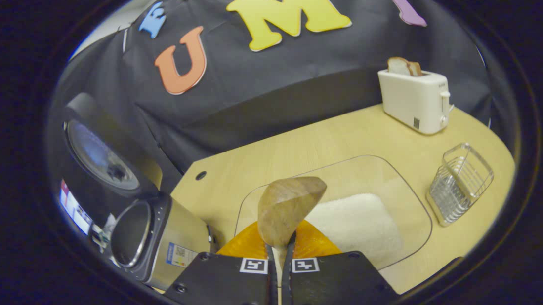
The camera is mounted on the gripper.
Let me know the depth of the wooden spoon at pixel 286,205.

0.085 metres.

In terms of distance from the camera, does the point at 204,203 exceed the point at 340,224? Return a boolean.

True

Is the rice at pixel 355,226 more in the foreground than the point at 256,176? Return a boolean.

True

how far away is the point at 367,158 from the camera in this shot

0.324 metres.

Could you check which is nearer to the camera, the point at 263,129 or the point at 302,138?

The point at 302,138.

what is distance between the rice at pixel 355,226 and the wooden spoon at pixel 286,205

0.189 metres.

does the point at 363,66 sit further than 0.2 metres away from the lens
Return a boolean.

True

